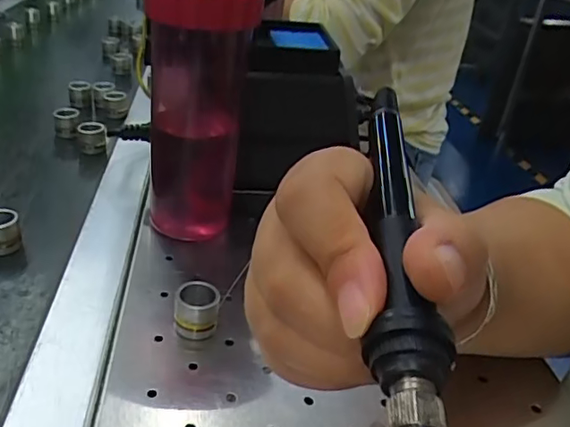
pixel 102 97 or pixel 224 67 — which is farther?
pixel 102 97

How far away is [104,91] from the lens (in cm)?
65.1

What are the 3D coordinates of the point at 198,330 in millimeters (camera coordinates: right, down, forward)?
(-47, 63, 297)

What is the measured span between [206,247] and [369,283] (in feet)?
0.806

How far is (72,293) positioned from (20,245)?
70 mm

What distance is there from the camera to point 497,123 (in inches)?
108.37

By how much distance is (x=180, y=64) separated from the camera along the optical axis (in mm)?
388

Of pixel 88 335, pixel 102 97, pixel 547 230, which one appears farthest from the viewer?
pixel 102 97

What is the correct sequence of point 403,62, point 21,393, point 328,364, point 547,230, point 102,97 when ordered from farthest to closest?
point 403,62 → point 102,97 → point 547,230 → point 21,393 → point 328,364

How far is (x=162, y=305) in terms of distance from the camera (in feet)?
1.051

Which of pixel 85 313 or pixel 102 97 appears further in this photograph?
pixel 102 97

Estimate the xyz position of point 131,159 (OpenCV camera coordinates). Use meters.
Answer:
(-0.139, -0.049, 0.488)

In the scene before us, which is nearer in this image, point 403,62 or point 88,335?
point 88,335

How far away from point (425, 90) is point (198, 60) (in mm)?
662

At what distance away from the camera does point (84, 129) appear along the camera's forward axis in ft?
1.700

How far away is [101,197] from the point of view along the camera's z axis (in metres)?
0.421

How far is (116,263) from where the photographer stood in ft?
1.147

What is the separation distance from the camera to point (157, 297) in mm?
326

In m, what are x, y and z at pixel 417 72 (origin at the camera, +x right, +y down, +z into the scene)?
(0.216, -0.233, 0.946)

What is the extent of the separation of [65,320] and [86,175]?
0.660 ft

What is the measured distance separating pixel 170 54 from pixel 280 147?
121 millimetres

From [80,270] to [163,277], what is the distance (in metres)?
0.052

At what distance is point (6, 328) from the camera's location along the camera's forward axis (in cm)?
29.5
